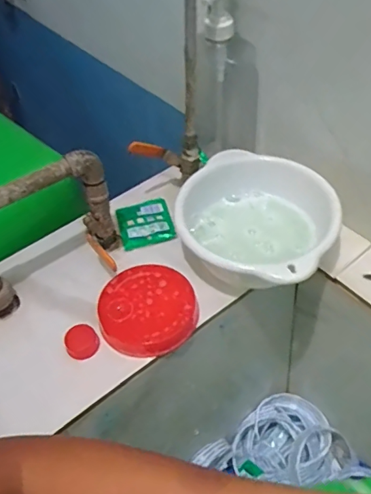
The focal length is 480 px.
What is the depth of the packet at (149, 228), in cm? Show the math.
Edge pixels: (119, 232), (171, 218)
Physical span ≈ 7.9 cm
Span in the image = sqrt((171 - 119)^2 + (232 - 218)^2) = 54 px
Depth = focal length * physical span / span in the image = 480 * 7.9 / 54 = 70.2 cm
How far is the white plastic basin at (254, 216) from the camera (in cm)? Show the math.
Edge pixels: (173, 219), (342, 219)
Physical span ≈ 21.9 cm
Span in the image = 342 - 173 = 169 px
Depth = focal length * physical span / span in the image = 480 * 21.9 / 169 = 62.2 cm
